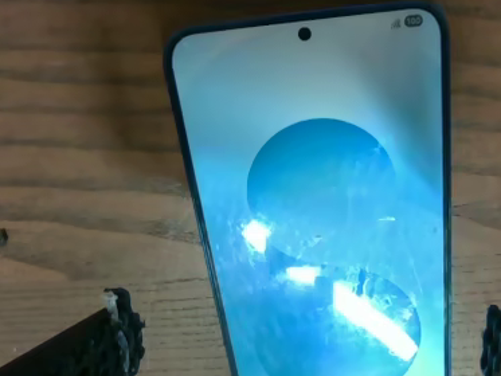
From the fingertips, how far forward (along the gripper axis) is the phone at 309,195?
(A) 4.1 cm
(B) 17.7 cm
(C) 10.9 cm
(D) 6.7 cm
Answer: A
